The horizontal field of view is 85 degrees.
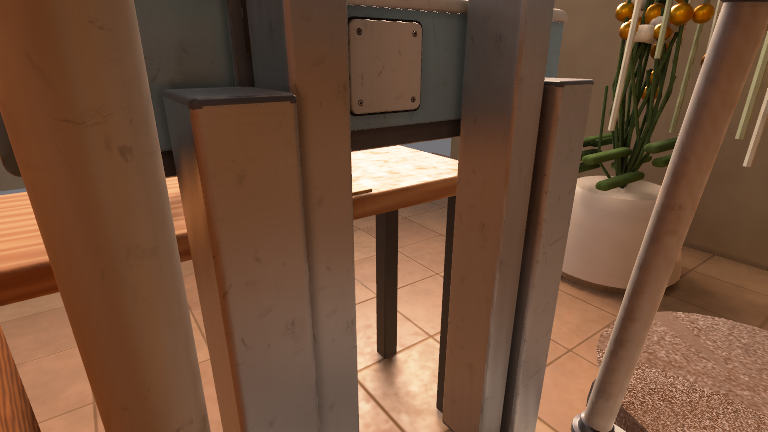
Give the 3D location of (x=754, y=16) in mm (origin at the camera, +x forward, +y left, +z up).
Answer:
(314, -279, 150)

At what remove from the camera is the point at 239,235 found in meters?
0.229

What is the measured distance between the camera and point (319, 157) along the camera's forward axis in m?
0.259

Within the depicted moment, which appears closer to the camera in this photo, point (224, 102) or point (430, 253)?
point (224, 102)

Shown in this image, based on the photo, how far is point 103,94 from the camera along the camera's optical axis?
0.096 meters

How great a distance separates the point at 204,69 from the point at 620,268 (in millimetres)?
2106

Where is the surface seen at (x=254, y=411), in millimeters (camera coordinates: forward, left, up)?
(269, 84, -127)

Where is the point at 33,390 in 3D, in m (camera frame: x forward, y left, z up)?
(1.424, 1.199, -0.597)

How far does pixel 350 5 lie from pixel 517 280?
0.997 ft

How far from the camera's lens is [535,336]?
0.464m

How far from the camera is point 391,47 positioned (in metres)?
0.349

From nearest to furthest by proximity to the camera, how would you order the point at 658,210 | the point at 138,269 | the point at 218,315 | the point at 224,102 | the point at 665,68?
the point at 138,269
the point at 224,102
the point at 218,315
the point at 658,210
the point at 665,68

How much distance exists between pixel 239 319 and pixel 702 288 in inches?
97.45

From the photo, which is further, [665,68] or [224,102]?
[665,68]

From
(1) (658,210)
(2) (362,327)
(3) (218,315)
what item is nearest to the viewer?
(3) (218,315)

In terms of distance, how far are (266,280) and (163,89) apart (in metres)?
0.139

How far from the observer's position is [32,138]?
94 millimetres

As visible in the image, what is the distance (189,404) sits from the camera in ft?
0.468

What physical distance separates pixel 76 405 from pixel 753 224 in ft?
10.392

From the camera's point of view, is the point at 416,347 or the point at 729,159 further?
the point at 729,159

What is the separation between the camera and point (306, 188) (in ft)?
0.852

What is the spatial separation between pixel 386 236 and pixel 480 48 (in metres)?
1.048

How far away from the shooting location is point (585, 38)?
2.756 metres
